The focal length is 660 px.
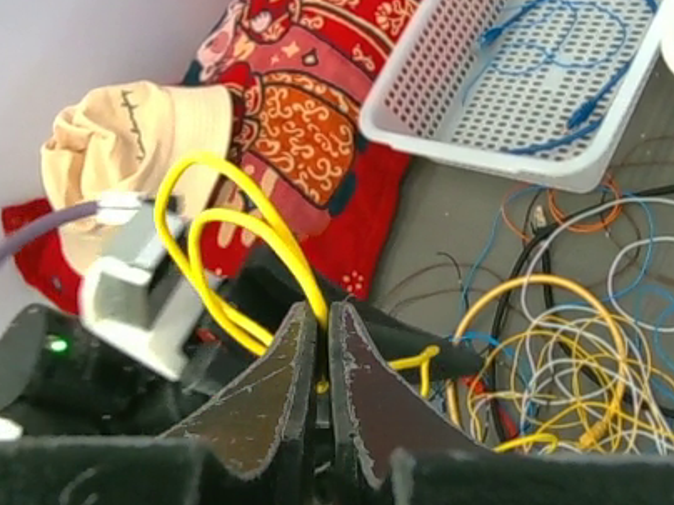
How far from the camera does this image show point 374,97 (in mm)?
683

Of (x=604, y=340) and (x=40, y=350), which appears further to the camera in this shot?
(x=604, y=340)

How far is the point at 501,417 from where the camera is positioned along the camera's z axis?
0.569m

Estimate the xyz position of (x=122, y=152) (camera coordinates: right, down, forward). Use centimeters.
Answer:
(-21.8, -10.2, 66.1)

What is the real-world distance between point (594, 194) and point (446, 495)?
63.2cm

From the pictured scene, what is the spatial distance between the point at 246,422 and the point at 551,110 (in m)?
0.663

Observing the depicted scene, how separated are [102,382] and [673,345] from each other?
1.425 feet

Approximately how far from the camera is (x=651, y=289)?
55.1 cm

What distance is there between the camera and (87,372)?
0.314 meters

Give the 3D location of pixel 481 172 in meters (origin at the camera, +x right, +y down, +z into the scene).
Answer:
(0.154, -0.086, 0.697)

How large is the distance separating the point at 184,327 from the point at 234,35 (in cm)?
55.9

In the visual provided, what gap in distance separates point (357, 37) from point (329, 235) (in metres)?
0.214

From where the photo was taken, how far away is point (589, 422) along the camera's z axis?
0.530 m

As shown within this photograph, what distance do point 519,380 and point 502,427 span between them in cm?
4.3

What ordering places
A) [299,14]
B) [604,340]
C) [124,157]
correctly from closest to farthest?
[604,340] → [124,157] → [299,14]

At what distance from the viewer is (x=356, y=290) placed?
68.4cm

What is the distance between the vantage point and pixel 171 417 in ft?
1.021

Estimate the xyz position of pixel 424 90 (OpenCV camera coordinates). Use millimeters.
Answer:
(97, -179, 717)

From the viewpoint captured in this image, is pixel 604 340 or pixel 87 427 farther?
pixel 604 340

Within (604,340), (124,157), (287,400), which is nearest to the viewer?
(287,400)

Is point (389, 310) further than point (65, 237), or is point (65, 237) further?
point (65, 237)

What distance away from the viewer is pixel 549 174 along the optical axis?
53.3 centimetres

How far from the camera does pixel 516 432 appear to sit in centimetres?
55.7
